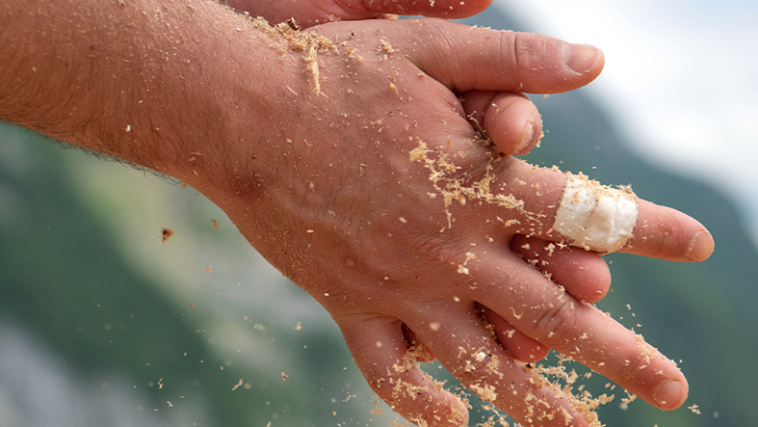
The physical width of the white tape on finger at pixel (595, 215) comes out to 2.4 cm.
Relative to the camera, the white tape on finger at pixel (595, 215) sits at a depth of 24.3 cm.
